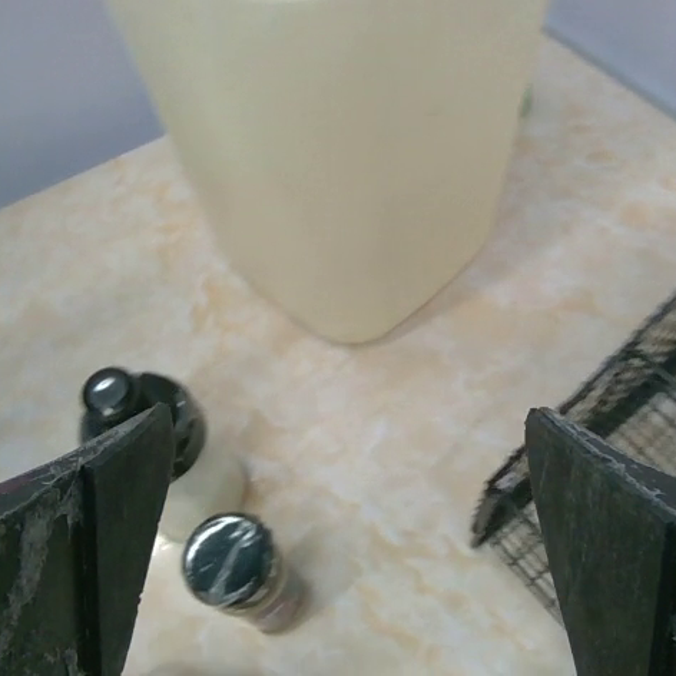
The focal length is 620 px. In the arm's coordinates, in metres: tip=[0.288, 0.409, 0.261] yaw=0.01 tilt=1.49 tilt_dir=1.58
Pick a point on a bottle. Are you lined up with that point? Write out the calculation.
Bottle: at (206, 490)
Where the gripper would land if it went straight down: (373, 624)
Error right in the picture ~ -0.089 m
Error up in the picture ~ 0.060 m
Picture right, in the arm's axes = (cos(yaw), sin(yaw)) = (cos(0.01), sin(0.01)) = (1.000, 0.010)
Picture up, in the arm's axes = (-sin(yaw), cos(yaw)) = (-0.010, 1.000)
Move = error right * picture right + error up * picture up = -0.089 * (1.000, 0.010) + 0.060 * (-0.010, 1.000) = (-0.090, 0.059) m
Target = tip + move = (0.288, 0.409) + (-0.090, 0.059) = (0.198, 0.468) m
Distance to move = sqrt((-0.090)**2 + 0.059**2) = 0.108 m
Lined up (within 0.02 m)? 0.108 >= 0.02, so no
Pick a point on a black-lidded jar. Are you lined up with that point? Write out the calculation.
Black-lidded jar: at (241, 579)
Where the gripper would land if it went straight down: (373, 624)
Error right in the picture ~ -0.054 m
Error up in the picture ~ 0.000 m
Picture right, in the arm's axes = (cos(yaw), sin(yaw)) = (cos(0.01), sin(0.01)) = (1.000, 0.010)
Picture up, in the arm's axes = (-sin(yaw), cos(yaw)) = (-0.010, 1.000)
Move = error right * picture right + error up * picture up = -0.054 * (1.000, 0.010) + 0.000 * (-0.010, 1.000) = (-0.054, -0.001) m
Target = tip + move = (0.288, 0.409) + (-0.054, -0.001) = (0.234, 0.408) m
Distance to move = sqrt((-0.054)**2 + (-0.001)**2) = 0.054 m
Lined up (within 0.02 m)? 0.054 >= 0.02, so no
